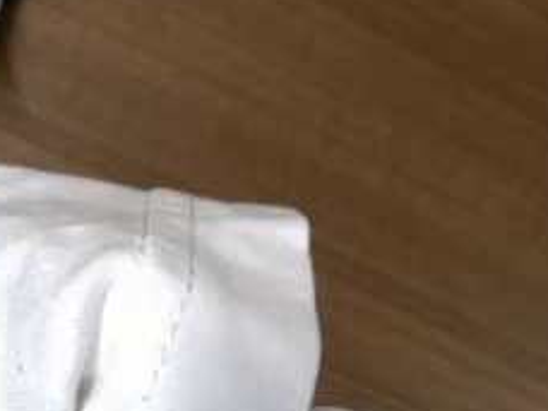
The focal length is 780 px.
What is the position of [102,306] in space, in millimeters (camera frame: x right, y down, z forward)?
(-22, 13, 99)

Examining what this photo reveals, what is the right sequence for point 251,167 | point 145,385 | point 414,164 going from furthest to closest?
point 414,164
point 251,167
point 145,385

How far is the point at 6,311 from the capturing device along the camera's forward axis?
3.93 inches

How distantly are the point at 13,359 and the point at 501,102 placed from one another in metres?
0.399

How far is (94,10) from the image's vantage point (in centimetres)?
38.4

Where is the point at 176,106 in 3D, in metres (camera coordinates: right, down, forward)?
(-0.049, -0.048, 0.386)

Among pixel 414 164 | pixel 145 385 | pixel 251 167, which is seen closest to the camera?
pixel 145 385

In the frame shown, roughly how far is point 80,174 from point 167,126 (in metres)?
0.050

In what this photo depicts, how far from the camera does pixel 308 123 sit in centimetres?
41.0

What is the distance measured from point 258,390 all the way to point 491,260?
34.8 cm

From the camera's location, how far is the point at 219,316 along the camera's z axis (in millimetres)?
99

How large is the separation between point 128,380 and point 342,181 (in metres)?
0.322

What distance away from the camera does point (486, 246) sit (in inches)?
16.84

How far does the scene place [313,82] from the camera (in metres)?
0.417

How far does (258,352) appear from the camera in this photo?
0.100 meters

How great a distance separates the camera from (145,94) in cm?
38.2

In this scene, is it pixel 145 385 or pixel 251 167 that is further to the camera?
pixel 251 167

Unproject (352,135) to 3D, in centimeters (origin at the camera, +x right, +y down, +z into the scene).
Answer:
(3.9, -3.6, 41.7)

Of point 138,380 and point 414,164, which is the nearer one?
point 138,380

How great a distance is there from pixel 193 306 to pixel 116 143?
0.931 feet

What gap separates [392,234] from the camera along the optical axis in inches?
16.13

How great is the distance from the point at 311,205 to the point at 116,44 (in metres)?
0.125

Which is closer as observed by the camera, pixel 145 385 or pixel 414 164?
pixel 145 385
